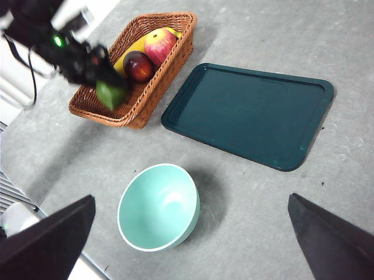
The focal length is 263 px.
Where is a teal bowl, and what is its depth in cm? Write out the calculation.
Position in the image: (157, 206)
Edges: (118, 207), (200, 207)
Size in pixels = 200 − 118 = 82 px
True size ≈ 11.8 cm
Depth = focal length × true size / size in pixels = 263 × 11.8 / 82 = 37.8 cm
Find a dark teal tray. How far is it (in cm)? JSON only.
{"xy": [248, 114], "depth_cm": 43.6}
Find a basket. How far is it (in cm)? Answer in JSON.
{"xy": [148, 86], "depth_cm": 48.0}
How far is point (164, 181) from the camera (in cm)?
40.4
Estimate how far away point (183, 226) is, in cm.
37.7
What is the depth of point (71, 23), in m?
0.43
